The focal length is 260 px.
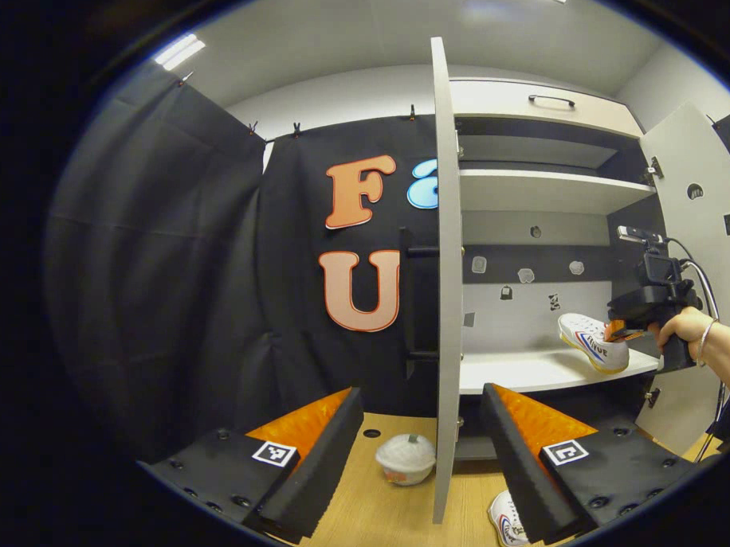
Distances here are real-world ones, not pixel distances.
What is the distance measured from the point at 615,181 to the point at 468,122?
1.275 feet

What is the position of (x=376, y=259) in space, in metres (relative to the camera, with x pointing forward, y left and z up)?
(0.881, -0.039, 0.053)

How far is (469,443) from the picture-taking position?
409 millimetres

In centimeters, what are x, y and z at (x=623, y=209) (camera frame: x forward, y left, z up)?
(40.8, -70.1, 21.0)

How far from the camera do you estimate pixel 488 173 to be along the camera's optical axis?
1.389ft

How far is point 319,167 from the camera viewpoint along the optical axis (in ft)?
3.297

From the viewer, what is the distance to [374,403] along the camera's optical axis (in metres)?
0.907

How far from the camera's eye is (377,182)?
91.4cm

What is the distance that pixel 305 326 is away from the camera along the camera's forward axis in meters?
0.987

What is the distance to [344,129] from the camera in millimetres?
988

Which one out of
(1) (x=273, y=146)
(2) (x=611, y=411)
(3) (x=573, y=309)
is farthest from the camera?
(1) (x=273, y=146)

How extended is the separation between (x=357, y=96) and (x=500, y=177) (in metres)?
1.180

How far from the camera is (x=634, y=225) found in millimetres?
368

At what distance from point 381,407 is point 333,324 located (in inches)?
16.88

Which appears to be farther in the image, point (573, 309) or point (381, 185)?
point (381, 185)

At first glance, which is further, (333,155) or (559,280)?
(333,155)

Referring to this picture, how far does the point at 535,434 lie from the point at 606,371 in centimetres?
41.8
